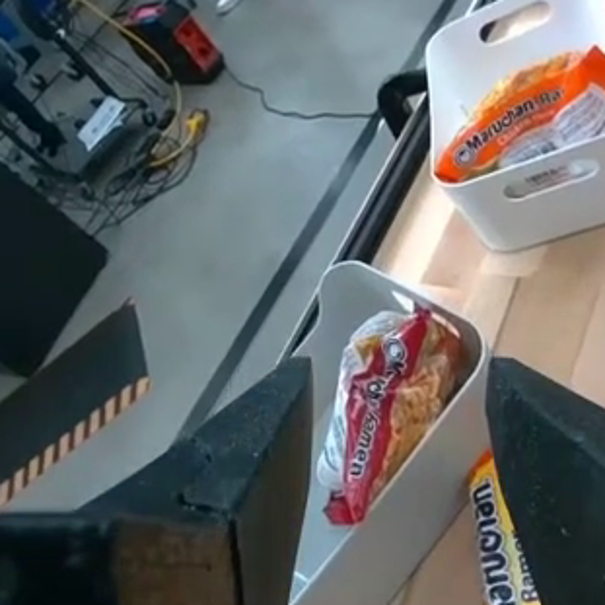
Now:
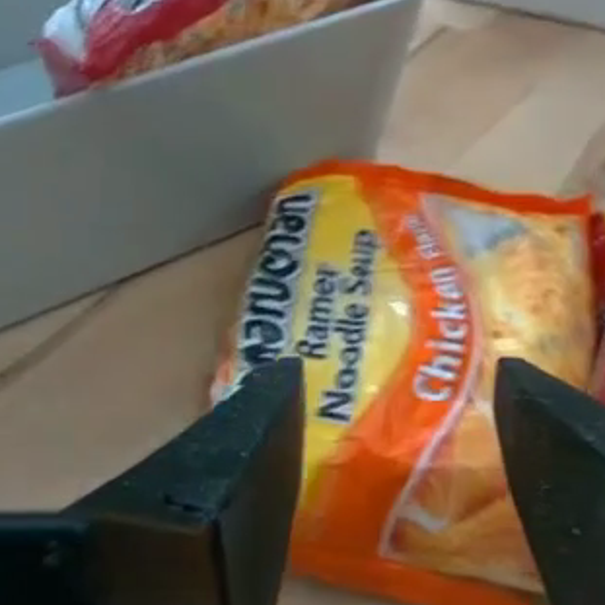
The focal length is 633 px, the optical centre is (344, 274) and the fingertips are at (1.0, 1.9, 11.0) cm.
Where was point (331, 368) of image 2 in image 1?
out of view
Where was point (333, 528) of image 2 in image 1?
out of view
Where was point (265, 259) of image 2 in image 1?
[482, 541]
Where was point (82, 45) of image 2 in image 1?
[345, 510]
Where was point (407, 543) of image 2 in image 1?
out of view
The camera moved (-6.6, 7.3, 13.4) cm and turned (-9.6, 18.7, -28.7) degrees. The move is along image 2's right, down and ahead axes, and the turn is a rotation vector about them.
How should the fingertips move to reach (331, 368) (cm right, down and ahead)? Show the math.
Same point in image 1: out of view, so can't triangulate
Depth: about 15.5 cm
Right of the camera = (x - centre x) * depth / focal length = (331 - 344) * 15.5 / 633 = -0.3 cm
Down from the camera = (y - centre y) * depth / focal length = (368 - 274) * 15.5 / 633 = 2.3 cm
From the fingertips = (right, down, depth) - fingertips = (-0.3, 2.3, 15.5) - (1.0, 1.9, 11.0) = (-1.3, 0.4, 4.5) cm
Between the fingers? no
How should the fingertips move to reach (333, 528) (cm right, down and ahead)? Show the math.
Same point in image 1: out of view, so can't triangulate
Depth: about 14.5 cm
Right of the camera = (x - centre x) * depth / focal length = (333 - 344) * 14.5 / 633 = -0.3 cm
Down from the camera = (y - centre y) * depth / focal length = (528 - 274) * 14.5 / 633 = 5.8 cm
From the fingertips = (right, down, depth) - fingertips = (-0.3, 5.8, 14.5) - (1.0, 1.9, 11.0) = (-1.3, 3.9, 3.5) cm
Between the fingers? no
